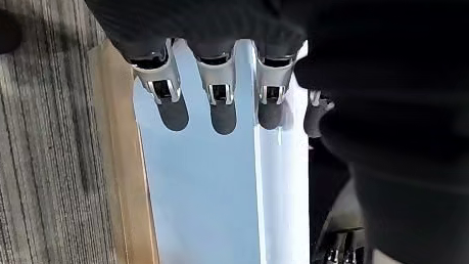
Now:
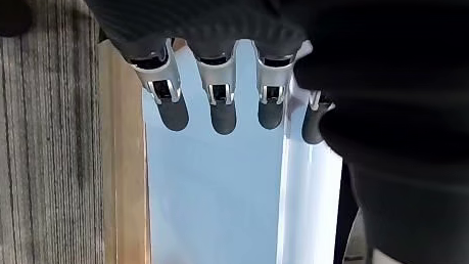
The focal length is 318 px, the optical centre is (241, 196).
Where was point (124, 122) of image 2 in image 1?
[119, 125]
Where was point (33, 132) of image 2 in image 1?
[35, 143]
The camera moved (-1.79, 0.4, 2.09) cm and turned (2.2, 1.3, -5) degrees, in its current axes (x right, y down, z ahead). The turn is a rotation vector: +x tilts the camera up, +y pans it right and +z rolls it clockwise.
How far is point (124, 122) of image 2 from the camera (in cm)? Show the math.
Same point in image 1: (119, 125)
Lens distortion: small
Corrected for the turn = (119, 125) rotated by (-2.2, -1.3, 5) degrees = (118, 126)
Parallax in x = 118 − 124 = -6 px, too small to triangulate
Depth ≈ 53.9 cm
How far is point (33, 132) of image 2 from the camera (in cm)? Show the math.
Same point in image 1: (35, 143)
Lens distortion: small
Corrected for the turn = (35, 143) rotated by (-2.2, -1.3, 5) degrees = (31, 137)
Parallax in y = 137 − 132 = 5 px, too small to triangulate
Depth ≈ 58.3 cm
